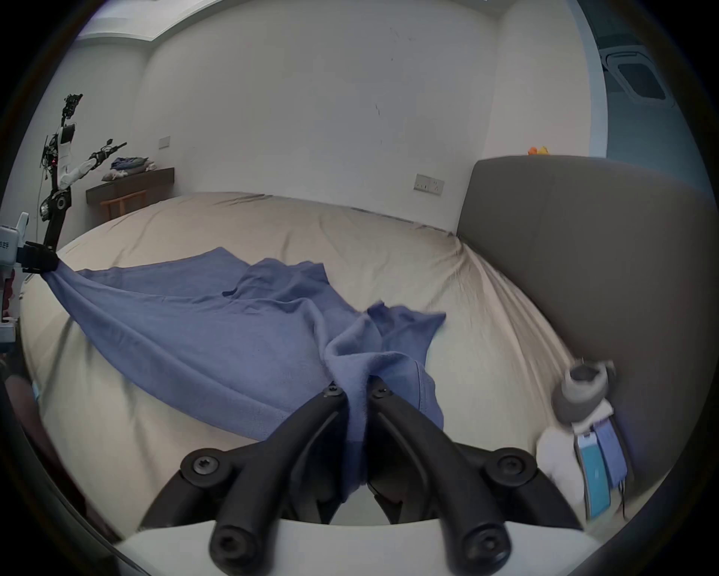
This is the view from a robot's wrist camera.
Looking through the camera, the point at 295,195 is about 123.3 cm away.
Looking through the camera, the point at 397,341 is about 29.8 cm away.
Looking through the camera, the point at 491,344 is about 34.4 cm away.
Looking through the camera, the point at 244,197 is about 108.6 cm away.
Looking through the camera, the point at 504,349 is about 33.4 cm away.
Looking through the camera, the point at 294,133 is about 103.3 cm away.
